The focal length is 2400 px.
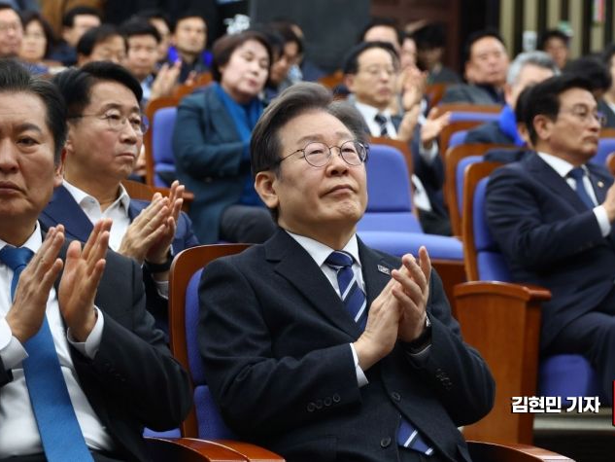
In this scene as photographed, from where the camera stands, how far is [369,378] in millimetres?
4191

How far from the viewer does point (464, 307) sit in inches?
249

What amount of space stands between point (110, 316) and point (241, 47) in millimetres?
5117

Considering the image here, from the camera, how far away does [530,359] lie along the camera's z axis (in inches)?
239

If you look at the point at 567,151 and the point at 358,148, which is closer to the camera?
the point at 358,148

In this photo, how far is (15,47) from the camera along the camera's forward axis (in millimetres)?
12165

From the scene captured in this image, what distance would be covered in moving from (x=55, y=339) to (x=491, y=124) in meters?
5.65

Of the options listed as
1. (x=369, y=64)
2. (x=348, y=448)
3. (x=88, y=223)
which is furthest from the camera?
(x=369, y=64)

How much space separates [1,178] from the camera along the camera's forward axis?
3.91 m

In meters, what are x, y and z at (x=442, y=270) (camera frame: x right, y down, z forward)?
(0.40, 0.12, 7.19)

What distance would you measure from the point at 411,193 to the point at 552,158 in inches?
49.6

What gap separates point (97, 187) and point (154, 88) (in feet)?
18.6

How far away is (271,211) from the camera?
4.75 m

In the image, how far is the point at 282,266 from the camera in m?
4.38

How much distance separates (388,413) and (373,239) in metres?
2.97

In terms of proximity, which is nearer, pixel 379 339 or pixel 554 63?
pixel 379 339

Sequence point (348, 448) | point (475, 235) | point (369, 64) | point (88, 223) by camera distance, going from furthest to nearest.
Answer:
1. point (369, 64)
2. point (475, 235)
3. point (88, 223)
4. point (348, 448)

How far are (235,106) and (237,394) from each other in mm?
4852

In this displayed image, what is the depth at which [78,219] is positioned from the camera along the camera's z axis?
16.9 feet

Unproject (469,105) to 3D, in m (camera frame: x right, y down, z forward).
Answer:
(0.76, -0.59, 11.25)

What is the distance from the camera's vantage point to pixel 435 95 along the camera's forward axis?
14.2 meters

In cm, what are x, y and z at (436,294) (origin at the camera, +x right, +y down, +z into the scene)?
(25, 12, 456)

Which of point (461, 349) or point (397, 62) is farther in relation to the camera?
point (397, 62)
